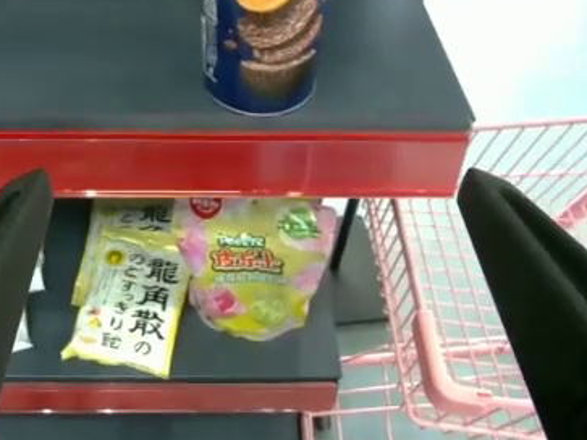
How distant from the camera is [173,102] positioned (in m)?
0.295

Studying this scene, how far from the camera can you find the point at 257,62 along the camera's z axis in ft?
0.877

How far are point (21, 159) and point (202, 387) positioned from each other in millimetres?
430

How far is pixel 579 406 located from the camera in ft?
0.304

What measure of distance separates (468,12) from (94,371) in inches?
87.60

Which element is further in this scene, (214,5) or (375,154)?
(375,154)

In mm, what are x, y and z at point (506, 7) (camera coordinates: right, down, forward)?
(884, -900, 2370)

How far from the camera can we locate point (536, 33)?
2292 mm

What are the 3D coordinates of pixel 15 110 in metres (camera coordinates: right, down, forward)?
(-0.159, -0.062, 0.279)

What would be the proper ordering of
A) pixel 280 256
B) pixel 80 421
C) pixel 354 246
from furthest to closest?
pixel 354 246, pixel 80 421, pixel 280 256

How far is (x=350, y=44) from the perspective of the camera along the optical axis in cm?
34.6

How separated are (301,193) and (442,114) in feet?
0.299

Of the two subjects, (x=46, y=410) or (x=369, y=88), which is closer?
(x=369, y=88)

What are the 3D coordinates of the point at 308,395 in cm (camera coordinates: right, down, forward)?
(1.4, 21.5, 66.1)

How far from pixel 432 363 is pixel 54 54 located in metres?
0.373

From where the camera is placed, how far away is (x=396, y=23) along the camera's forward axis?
1.200ft

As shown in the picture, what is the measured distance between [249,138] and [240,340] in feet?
1.387

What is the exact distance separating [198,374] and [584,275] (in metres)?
0.585

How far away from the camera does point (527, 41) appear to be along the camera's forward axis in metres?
2.251

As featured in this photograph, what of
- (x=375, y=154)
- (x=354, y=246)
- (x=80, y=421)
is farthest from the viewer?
(x=354, y=246)

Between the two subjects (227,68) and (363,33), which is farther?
(363,33)

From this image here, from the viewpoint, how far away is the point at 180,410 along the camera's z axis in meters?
0.654

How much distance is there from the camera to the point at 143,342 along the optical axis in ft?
2.051
